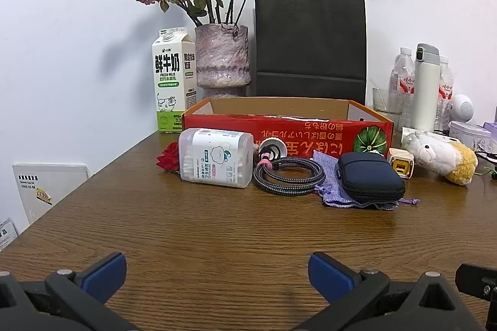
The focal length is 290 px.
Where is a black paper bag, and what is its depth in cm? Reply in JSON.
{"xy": [311, 42], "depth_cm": 56.0}
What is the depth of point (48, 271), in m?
0.207
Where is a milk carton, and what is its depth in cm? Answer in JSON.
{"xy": [171, 81], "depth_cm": 57.4}
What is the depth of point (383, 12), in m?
0.567
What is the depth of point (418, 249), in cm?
21.0
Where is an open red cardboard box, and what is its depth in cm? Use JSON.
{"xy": [288, 130], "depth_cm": 40.3}
